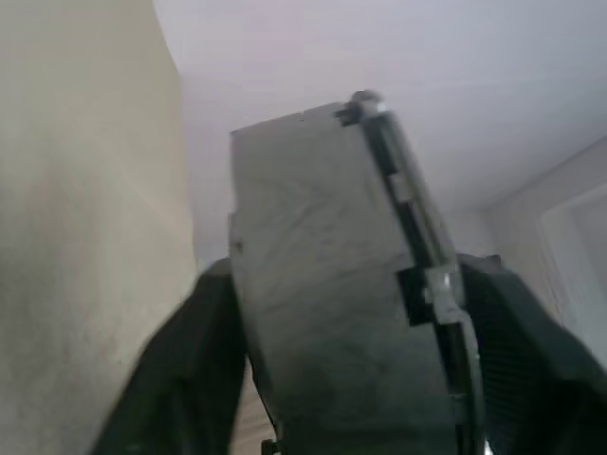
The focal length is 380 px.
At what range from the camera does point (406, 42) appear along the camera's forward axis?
2.559ft

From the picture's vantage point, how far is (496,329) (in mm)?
67

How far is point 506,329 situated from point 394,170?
37 mm

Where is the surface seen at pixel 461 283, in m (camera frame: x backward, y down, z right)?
(-0.070, 0.010, 0.029)

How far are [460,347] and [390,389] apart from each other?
1.5cm

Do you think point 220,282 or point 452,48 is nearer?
point 220,282

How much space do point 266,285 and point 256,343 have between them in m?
0.011

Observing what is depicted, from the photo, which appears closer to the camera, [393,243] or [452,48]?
[393,243]

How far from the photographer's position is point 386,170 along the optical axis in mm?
79

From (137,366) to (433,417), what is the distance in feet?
0.172

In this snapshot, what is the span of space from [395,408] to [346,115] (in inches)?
2.53

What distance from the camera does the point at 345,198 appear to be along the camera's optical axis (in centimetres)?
7.8

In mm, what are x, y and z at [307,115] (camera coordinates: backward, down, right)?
(-94, -29, 1)

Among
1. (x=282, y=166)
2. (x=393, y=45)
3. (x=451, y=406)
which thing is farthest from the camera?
(x=393, y=45)

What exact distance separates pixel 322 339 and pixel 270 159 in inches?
1.70

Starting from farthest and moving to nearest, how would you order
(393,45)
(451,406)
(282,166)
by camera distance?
(393,45)
(282,166)
(451,406)

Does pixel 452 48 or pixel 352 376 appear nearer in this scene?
pixel 352 376

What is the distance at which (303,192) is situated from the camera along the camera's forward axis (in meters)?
0.080

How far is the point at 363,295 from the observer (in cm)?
6.9

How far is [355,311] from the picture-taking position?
0.069 m

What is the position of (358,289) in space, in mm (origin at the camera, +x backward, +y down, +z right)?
(-70, 11, 10)

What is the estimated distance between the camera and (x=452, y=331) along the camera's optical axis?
67 mm

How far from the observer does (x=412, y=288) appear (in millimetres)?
69
